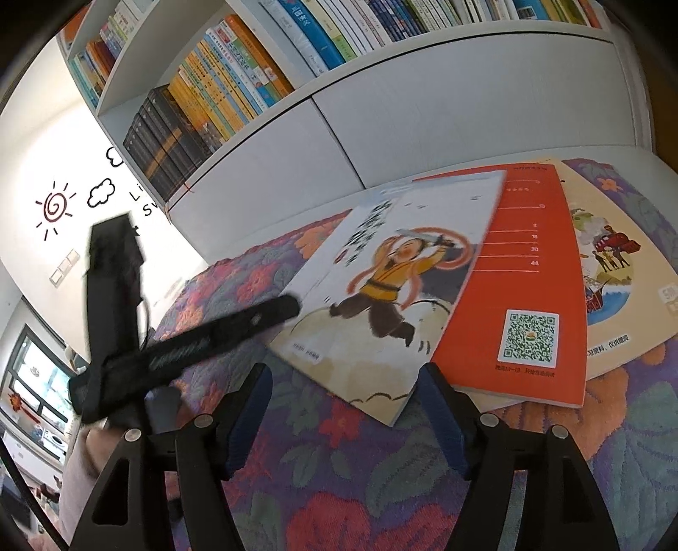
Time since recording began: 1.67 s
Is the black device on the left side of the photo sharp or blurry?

Somewhat blurry.

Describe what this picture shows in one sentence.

A gripper's black fingers are in front of a few overlapping illustrated booklets on a floral cloth, with white shelves full of books behind them and another black device held by a hand on the left.

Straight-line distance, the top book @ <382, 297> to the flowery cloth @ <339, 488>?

It comes to 11.9 cm.

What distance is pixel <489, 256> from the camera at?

Its depth is about 14.0 cm.

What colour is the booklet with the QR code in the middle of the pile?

It is red-orange.

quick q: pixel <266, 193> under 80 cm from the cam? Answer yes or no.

yes

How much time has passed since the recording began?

1.67 s

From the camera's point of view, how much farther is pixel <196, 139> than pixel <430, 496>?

by 31.8 cm

